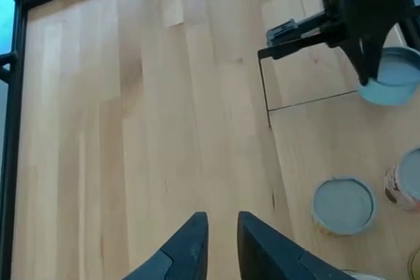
### How far into the scene is the blue can at pixel (x=392, y=77), counting from the camera?
Its depth is about 344 mm.

### right shift needed to reach the blue can at pixel (x=392, y=77)?
Yes

